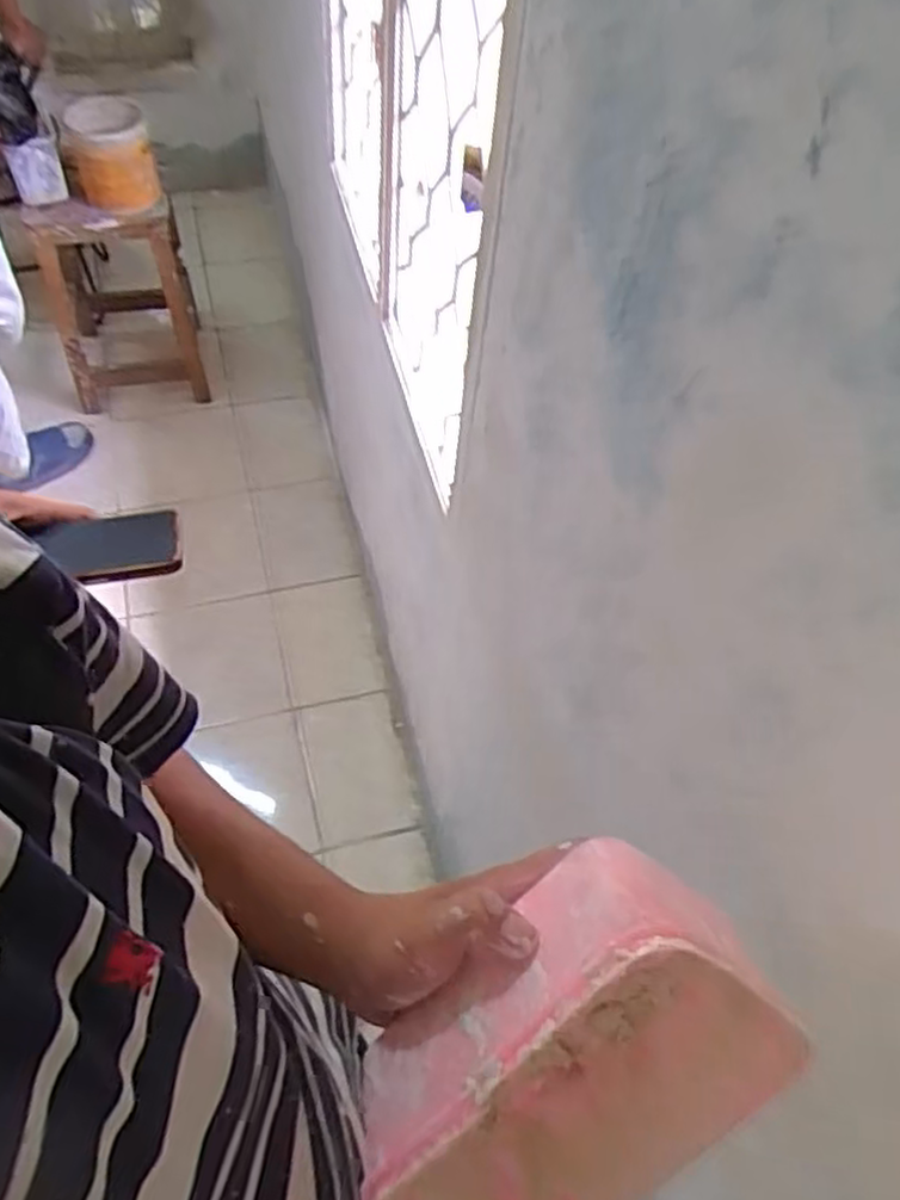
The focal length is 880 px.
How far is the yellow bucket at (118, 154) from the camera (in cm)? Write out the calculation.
Opposite edges: (98, 95), (127, 214)
Physical size: about 23.2 cm
Size in the image = sqrt((127 - 98)^2 + (214 - 95)^2) = 122 px
Depth = focal length * physical size / size in the image = 880 * 23.2 / 122 = 167.3 cm
